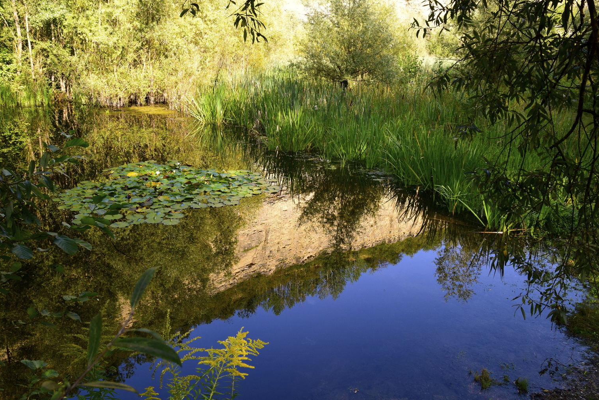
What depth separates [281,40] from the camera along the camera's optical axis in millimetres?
19529

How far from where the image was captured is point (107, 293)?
3004 mm

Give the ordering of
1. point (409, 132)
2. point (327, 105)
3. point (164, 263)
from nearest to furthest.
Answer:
point (164, 263) < point (409, 132) < point (327, 105)

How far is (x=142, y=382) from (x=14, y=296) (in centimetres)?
145

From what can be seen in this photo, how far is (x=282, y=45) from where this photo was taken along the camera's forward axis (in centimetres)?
2006

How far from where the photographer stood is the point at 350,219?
457cm

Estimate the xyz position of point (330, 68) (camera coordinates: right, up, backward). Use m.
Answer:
(0.84, 3.57, -11.23)

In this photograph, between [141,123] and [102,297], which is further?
[141,123]

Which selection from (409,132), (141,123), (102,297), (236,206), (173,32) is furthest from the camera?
(173,32)

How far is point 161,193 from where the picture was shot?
4.98 meters

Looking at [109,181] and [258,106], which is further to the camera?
[258,106]

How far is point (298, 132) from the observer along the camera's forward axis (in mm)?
7422

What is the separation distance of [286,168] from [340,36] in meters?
5.84

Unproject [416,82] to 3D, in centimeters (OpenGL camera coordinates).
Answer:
(270, 270, -948)

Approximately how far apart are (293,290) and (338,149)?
4.09 metres

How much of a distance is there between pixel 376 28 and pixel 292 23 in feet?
62.5

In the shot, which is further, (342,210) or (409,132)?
(409,132)

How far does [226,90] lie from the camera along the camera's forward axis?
1005 centimetres

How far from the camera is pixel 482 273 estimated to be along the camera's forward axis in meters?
3.51

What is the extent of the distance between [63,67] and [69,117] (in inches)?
118

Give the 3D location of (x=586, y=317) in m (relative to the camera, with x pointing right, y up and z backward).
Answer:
(1.93, -0.79, -2.75)

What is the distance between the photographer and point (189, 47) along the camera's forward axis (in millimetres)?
12369

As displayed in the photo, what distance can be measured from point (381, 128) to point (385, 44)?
5241mm
